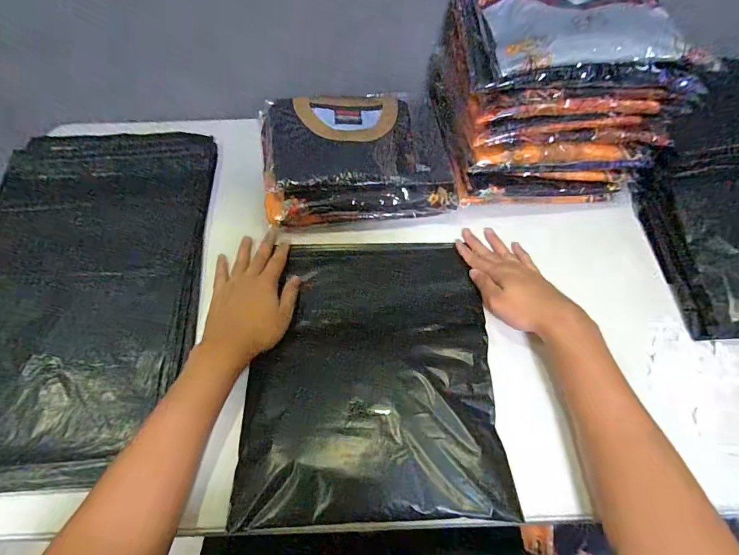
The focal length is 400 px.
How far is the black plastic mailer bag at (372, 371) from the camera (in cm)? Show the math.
Edges: (229, 509), (522, 510)
Physical span ~ 33.7 cm
Span in pixels = sqrt((522 - 229)**2 + (510 - 509)**2) = 293 px
Depth = focal length * physical span / span in pixels = 400 * 33.7 / 293 = 46.0 cm
